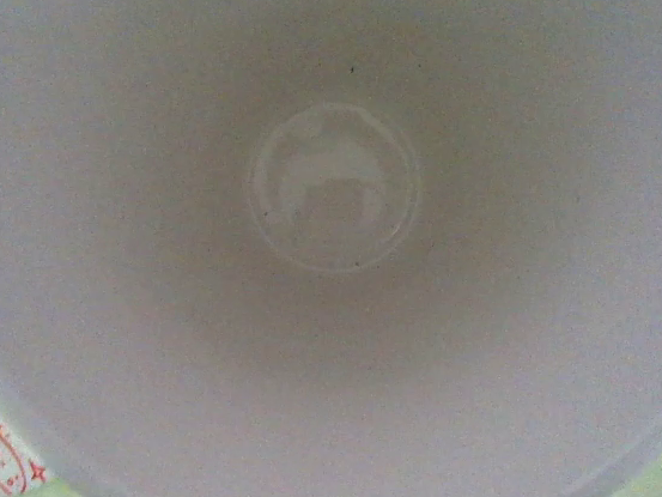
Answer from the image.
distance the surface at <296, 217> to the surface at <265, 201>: 1.2 cm
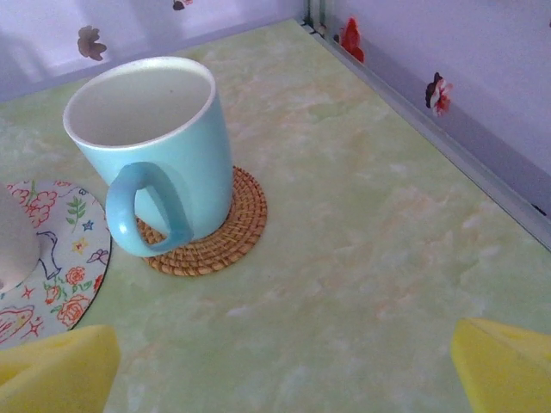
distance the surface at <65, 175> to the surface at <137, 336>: 18.3 cm
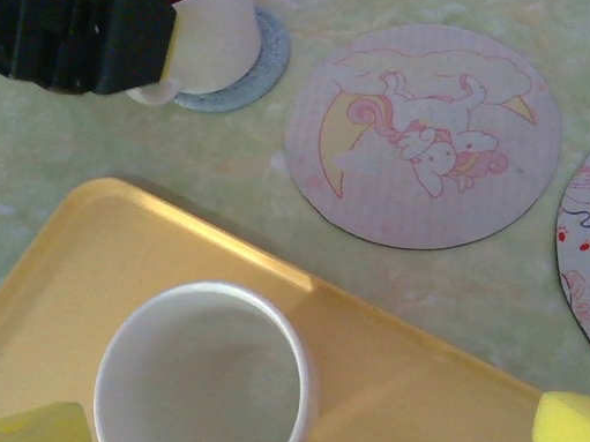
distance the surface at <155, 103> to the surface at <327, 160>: 12.2 cm
